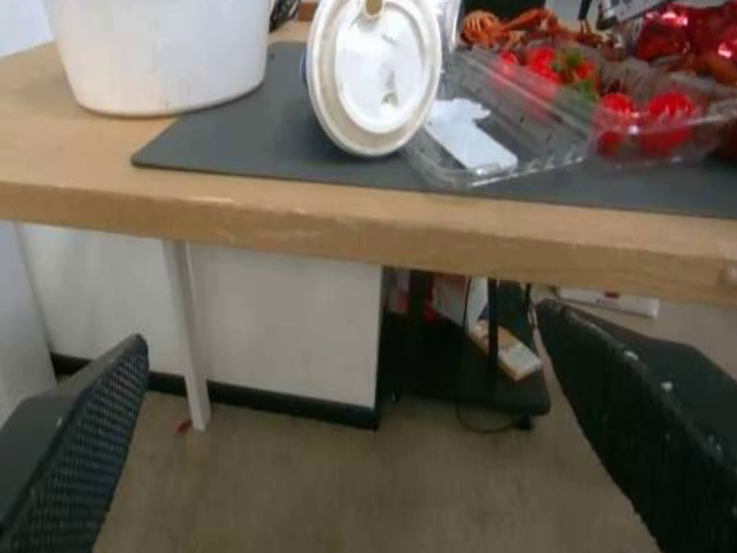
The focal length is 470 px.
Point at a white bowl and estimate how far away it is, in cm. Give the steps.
Pixel: (160, 30)
Endpoints: (56, 40), (267, 23)
Size in the image = √((267 - 56)² + (40 - 23)²) = 212 px
True size ≈ 18.3 cm
Distance from the camera = focal length × true size / size in the image = 470 × 18.3 / 212 = 40.6 cm
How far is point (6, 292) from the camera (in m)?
1.120
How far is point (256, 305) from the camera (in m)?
1.101
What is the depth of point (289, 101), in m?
0.430
